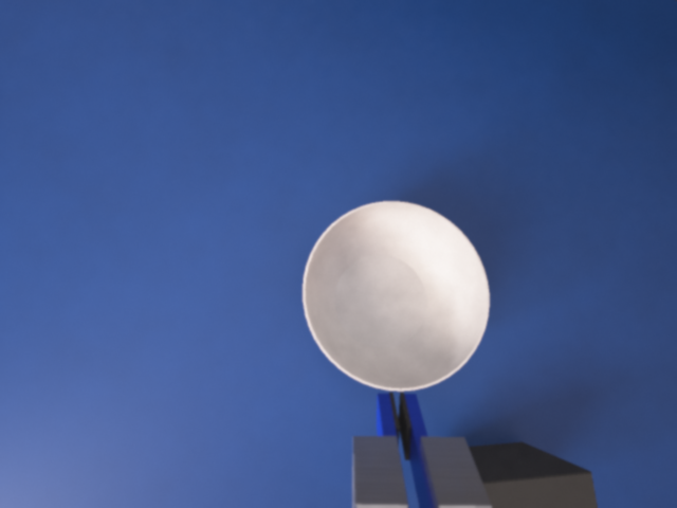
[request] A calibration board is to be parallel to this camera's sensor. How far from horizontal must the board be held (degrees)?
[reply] 14°
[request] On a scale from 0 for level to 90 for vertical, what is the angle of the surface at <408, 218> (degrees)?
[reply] 76°
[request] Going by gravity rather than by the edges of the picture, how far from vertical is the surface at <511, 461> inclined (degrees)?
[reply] 0°
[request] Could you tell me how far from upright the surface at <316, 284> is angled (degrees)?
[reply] 29°
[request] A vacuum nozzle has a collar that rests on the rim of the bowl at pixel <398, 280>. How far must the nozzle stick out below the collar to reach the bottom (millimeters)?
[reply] 55 millimetres
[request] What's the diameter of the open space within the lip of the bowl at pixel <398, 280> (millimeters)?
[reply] 124 millimetres
